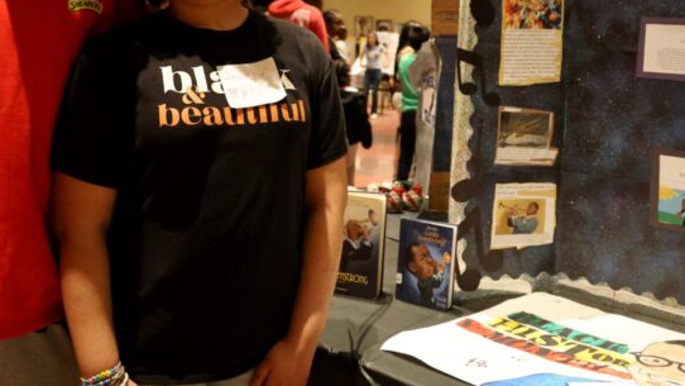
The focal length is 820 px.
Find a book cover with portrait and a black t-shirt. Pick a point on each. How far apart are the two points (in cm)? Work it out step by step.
Book cover with portrait: at (362, 244), depth ≈ 186.4 cm
Black t-shirt: at (199, 186), depth ≈ 135.0 cm
Difference across the image ≈ 33.4 cm
Depth difference = 186.4 - 135.0 = 51.4 cm
Total distance = √(difference across the image² + depth difference²) = √(33.4² + 51.4²) = 61.3 cm
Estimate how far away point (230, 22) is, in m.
1.48
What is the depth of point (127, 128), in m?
1.34
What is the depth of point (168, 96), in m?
1.35
